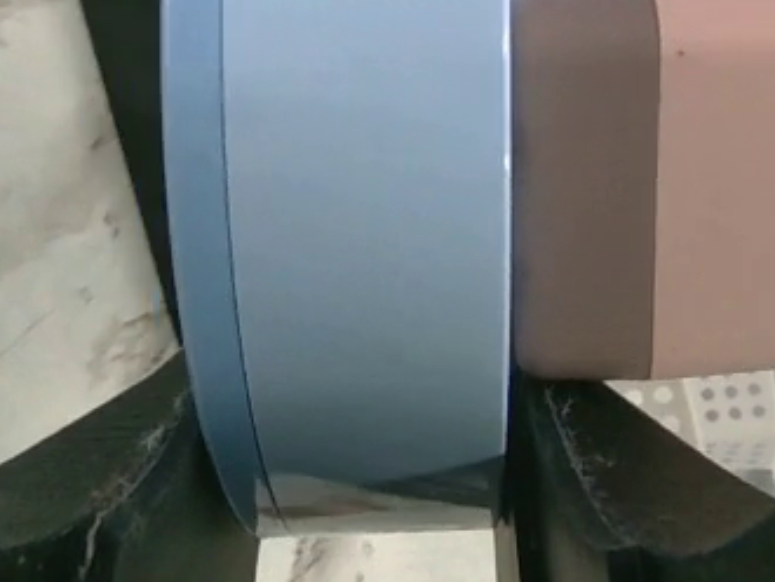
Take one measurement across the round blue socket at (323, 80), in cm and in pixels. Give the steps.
True size ≈ 2.5 cm
Endpoints: (224, 82), (508, 78)
Size in pixels = sqrt((508 - 224)^2 + (82 - 78)^2) = 284 px
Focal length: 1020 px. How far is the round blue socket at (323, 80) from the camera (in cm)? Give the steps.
Distance = focal length * true size / size in pixels = 1020 * 2.5 / 284 = 9.0 cm
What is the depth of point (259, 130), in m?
0.089
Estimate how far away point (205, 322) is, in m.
0.093
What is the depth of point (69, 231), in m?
0.295
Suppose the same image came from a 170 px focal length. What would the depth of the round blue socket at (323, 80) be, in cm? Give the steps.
Distance = focal length * true size / size in pixels = 170 * 2.5 / 284 = 1.5 cm
